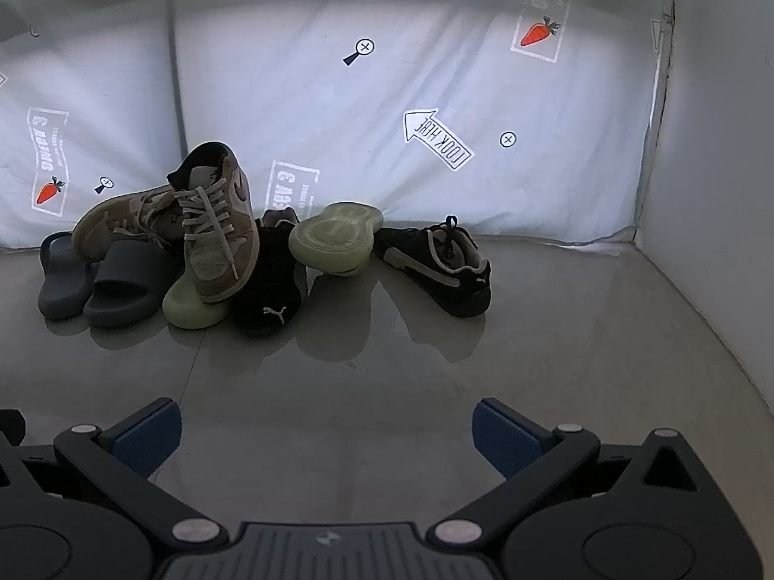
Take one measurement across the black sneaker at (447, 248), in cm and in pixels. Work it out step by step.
True size ≈ 10.1 cm
Edges: (419, 285), (464, 228)
Apparent size = √((464 − 419)² + (285 − 228)²) = 73 px
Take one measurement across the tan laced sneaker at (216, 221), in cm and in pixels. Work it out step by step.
True size ≈ 9.4 cm
Edges: (184, 228), (252, 214)
Apparent size = √((252 − 184)² + (228 − 214)²) = 69 px
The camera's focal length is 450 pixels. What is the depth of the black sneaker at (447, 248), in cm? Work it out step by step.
Depth = focal length × true size ÷ apparent size = 450 × 10.1 ÷ 73 = 62.3 cm
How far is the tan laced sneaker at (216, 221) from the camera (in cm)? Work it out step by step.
Depth = focal length × true size ÷ apparent size = 450 × 9.4 ÷ 69 = 61.3 cm
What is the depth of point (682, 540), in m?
0.045
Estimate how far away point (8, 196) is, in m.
0.740
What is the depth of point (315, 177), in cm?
74.2
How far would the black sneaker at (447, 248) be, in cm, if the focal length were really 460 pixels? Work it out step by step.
Depth = focal length × true size ÷ apparent size = 460 × 10.1 ÷ 73 = 63.6 cm
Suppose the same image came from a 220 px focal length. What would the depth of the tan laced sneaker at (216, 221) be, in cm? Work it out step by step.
Depth = focal length × true size ÷ apparent size = 220 × 9.4 ÷ 69 = 30.0 cm
